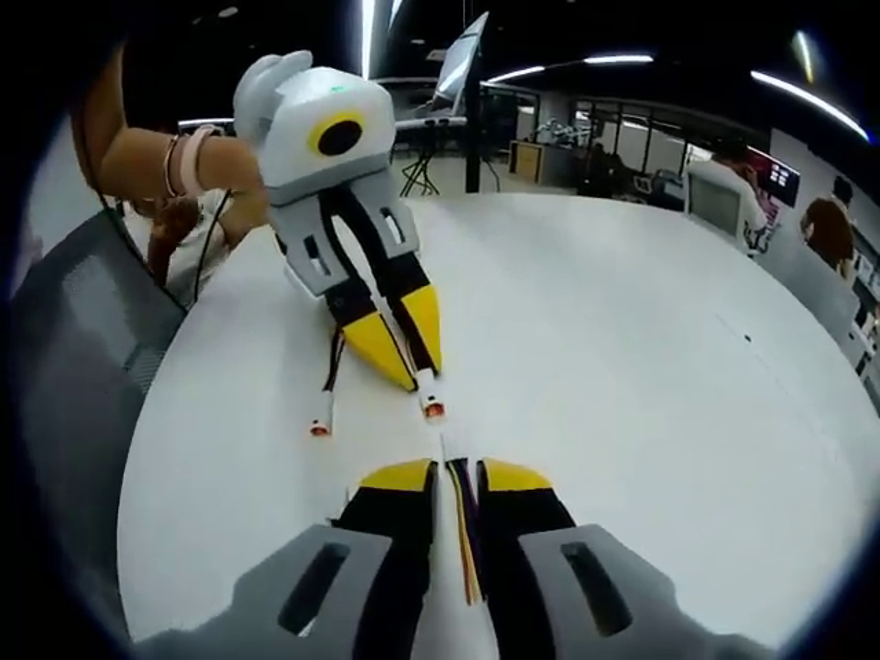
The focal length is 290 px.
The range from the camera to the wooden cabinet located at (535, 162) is 4156 millimeters.
